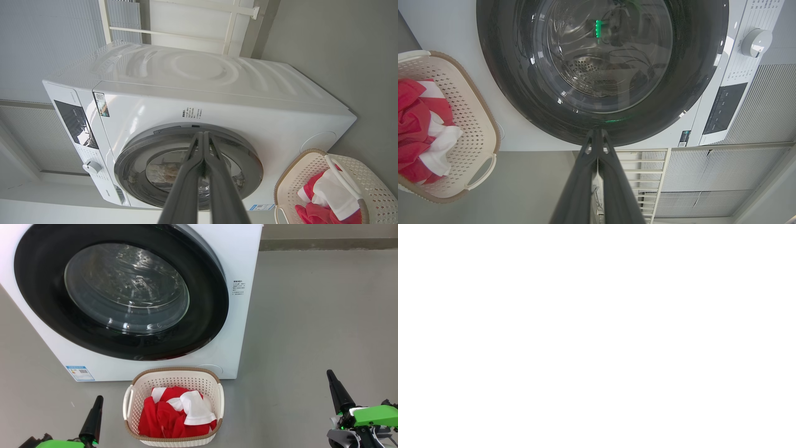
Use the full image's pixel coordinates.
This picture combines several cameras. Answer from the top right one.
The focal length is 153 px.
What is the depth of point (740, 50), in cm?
29.7
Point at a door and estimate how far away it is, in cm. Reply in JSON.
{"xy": [603, 62], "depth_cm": 36.8}
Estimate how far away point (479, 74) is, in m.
0.378
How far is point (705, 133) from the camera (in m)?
0.415
